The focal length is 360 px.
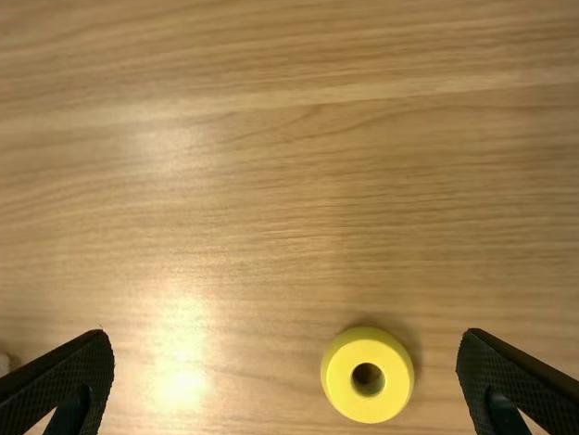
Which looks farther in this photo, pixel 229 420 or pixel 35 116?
pixel 35 116

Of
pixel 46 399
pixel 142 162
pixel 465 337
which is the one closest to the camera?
pixel 46 399

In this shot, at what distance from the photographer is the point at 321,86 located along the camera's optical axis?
22.1 centimetres

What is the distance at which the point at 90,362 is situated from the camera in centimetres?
8.4

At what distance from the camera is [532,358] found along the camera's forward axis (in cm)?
7.4

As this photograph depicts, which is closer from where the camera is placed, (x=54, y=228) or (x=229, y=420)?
(x=229, y=420)

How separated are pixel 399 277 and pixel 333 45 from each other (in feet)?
0.478

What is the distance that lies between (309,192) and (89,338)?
0.499 ft

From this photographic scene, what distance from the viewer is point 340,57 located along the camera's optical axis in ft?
0.723

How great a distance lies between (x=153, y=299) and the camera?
0.743 ft

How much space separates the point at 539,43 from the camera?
0.675ft

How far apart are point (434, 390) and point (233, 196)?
16.1 cm

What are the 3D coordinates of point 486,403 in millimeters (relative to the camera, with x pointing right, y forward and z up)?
(45, 82, -42)

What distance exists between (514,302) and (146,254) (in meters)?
0.219

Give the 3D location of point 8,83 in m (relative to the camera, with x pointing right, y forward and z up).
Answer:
(-0.202, 0.252, 0.096)

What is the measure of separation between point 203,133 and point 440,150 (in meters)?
0.145

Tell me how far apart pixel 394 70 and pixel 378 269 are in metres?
0.119

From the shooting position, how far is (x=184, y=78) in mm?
234

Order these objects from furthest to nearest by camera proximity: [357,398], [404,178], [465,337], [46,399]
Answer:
1. [404,178]
2. [357,398]
3. [465,337]
4. [46,399]

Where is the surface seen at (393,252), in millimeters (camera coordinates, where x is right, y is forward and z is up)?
(60, 209, -20)

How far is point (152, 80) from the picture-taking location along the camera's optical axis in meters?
0.237

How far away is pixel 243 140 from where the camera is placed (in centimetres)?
22.5

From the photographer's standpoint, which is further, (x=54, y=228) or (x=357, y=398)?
(x=54, y=228)
